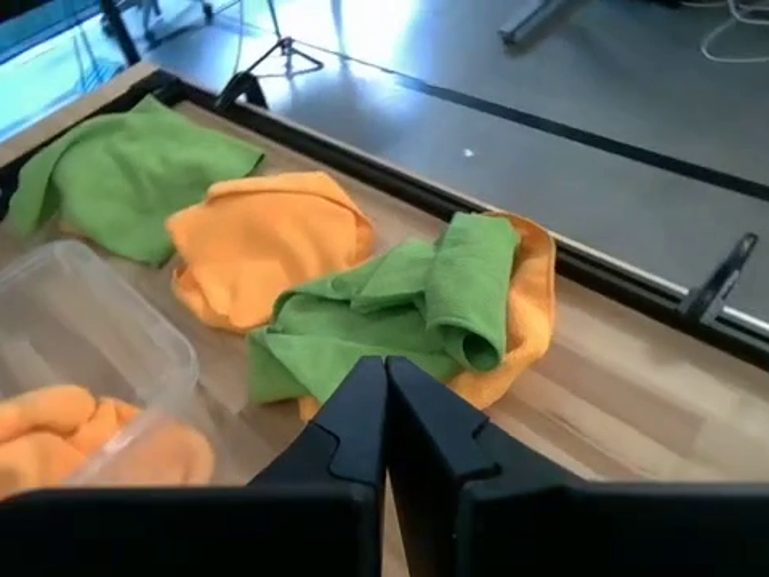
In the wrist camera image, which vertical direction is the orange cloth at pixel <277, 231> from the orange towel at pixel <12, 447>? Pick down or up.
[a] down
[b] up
b

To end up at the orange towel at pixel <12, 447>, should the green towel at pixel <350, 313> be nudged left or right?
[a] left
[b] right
a

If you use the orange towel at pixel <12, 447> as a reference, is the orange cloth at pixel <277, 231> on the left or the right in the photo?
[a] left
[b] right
b

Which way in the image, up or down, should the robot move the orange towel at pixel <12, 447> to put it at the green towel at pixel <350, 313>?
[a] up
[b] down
a

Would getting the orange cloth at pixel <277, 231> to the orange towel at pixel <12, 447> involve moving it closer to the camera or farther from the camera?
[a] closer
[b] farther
a

